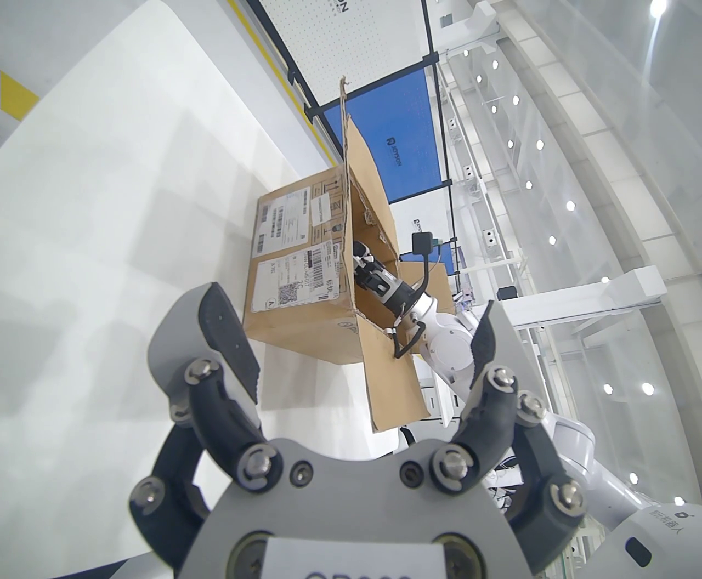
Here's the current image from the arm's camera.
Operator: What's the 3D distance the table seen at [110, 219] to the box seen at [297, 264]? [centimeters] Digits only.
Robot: 19.0
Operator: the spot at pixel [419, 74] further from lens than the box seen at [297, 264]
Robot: Yes.
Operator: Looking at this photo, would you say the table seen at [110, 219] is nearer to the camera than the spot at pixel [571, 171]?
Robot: Yes.
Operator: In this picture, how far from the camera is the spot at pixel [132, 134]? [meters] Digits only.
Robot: 0.255
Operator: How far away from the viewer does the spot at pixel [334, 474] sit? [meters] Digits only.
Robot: 0.059
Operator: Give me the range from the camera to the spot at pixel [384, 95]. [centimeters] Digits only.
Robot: 218.9
